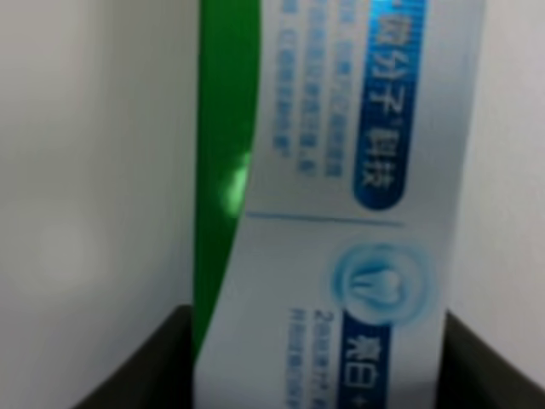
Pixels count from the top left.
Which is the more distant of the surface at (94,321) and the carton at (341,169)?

surface at (94,321)

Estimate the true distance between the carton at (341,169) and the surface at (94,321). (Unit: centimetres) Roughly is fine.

9

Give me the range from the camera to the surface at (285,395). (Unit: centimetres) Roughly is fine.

10

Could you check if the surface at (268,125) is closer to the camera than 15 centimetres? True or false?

True.

